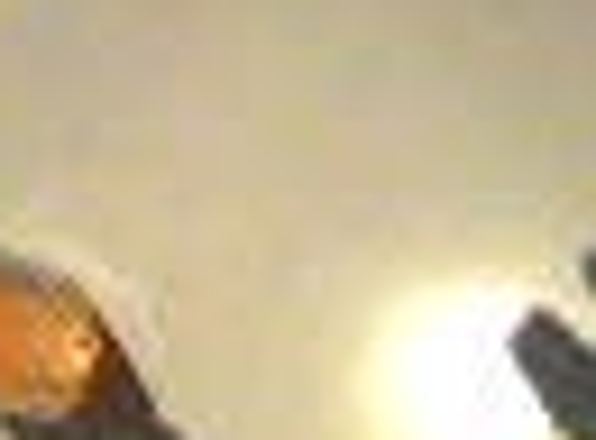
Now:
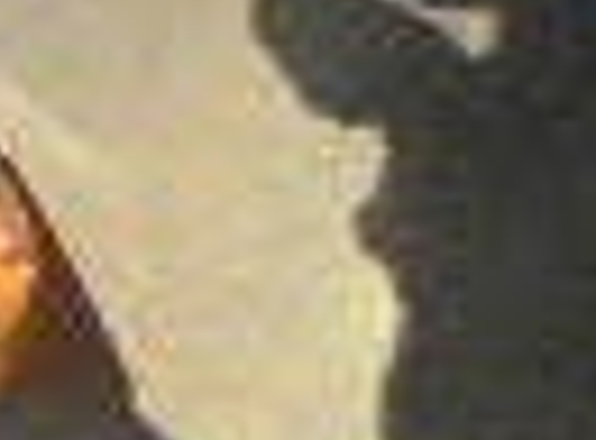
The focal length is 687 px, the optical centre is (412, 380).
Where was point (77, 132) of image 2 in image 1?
[117, 270]
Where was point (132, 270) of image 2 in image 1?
[154, 346]
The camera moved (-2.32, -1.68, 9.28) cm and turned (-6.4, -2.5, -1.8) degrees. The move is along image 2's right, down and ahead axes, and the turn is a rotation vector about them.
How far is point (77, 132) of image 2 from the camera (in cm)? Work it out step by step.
Same point in image 1: (117, 270)
Lens distortion: too large to triangulate
Estimated depth ≈ 10.8 cm
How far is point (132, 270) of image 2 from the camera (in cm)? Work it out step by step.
Same point in image 1: (154, 346)
Lens distortion: too large to triangulate
Estimated depth ≈ 9.8 cm
